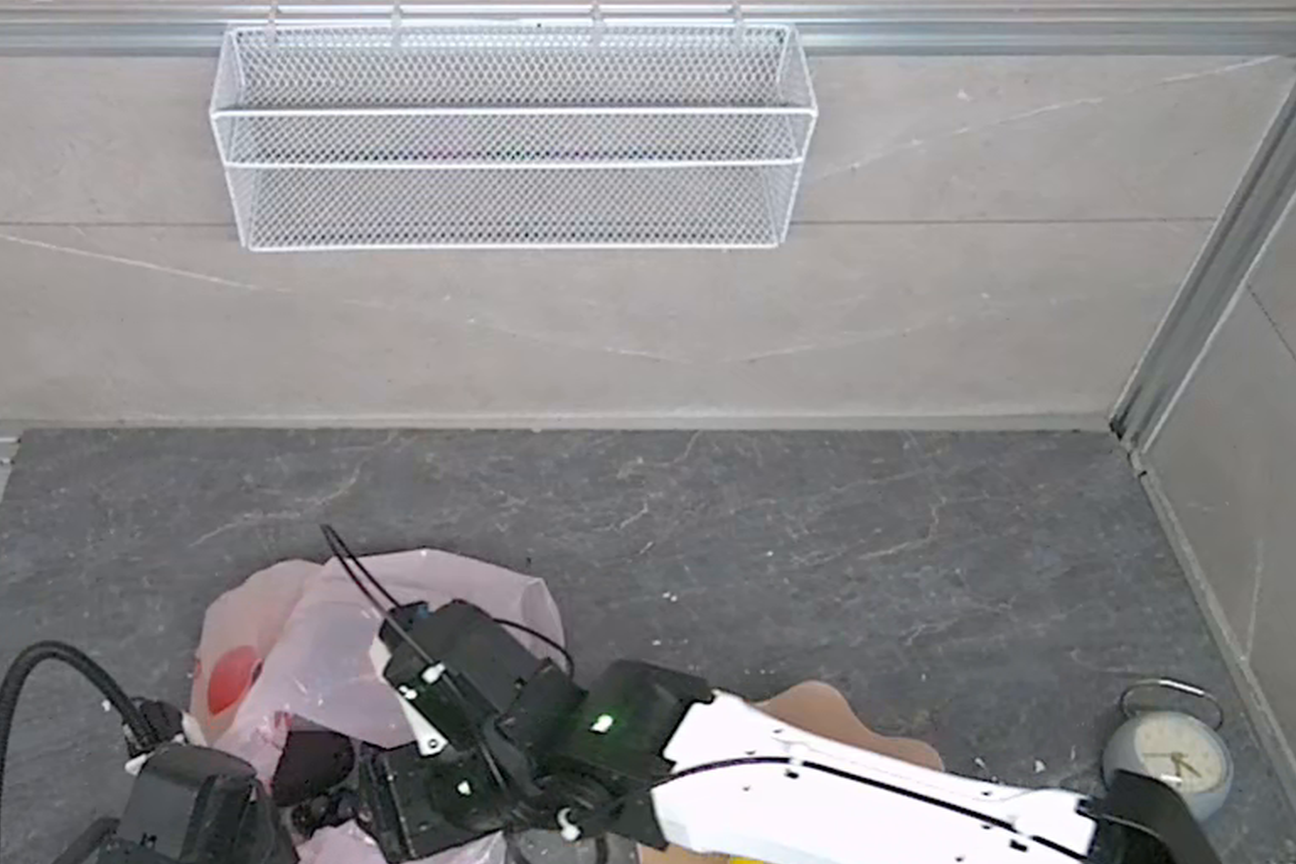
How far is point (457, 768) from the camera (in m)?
0.694
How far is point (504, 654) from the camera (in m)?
0.628
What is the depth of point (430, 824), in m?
0.718
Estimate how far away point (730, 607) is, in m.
1.098
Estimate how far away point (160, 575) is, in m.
1.118
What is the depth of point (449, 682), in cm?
62.5
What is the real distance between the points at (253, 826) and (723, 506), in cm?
59.1
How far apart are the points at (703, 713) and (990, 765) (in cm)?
52.0
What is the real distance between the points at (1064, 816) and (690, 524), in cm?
67.8
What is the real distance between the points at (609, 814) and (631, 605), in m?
0.532
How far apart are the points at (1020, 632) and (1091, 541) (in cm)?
14.1
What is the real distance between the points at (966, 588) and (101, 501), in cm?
80.7
